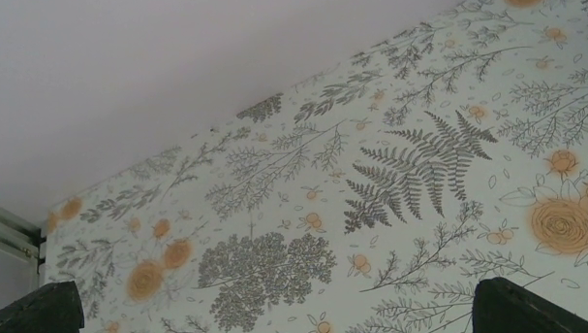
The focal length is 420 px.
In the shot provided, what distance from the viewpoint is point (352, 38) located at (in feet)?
1.532

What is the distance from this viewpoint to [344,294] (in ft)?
1.140

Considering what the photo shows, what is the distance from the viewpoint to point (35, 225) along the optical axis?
0.517m

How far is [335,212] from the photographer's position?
38.9 cm

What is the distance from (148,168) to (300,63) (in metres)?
0.217

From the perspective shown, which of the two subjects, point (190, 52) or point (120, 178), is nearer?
point (190, 52)

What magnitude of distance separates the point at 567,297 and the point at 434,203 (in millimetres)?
110

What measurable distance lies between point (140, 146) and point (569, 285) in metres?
0.423

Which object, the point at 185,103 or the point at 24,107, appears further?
the point at 185,103

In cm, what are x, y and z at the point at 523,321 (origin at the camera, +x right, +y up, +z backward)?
(4.1, -2.8, -7.9)

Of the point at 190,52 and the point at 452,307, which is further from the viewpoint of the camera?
the point at 190,52

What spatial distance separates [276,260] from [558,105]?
0.284 m

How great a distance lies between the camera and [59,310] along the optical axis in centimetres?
8.5

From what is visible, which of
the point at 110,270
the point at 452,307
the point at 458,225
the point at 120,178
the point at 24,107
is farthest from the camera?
the point at 120,178

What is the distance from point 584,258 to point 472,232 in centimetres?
7.4

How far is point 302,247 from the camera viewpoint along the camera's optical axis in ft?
1.245

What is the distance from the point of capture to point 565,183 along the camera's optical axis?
13.49 inches

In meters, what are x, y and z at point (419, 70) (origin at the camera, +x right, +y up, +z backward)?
(0.131, 0.101, -0.446)

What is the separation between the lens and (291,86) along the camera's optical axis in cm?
48.9

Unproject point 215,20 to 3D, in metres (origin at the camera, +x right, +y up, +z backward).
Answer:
(-0.076, 0.140, -0.395)

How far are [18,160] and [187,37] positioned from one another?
0.763ft

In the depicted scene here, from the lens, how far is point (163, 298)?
0.393 metres

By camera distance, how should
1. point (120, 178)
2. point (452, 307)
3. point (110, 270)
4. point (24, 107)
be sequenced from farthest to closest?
point (120, 178), point (110, 270), point (24, 107), point (452, 307)
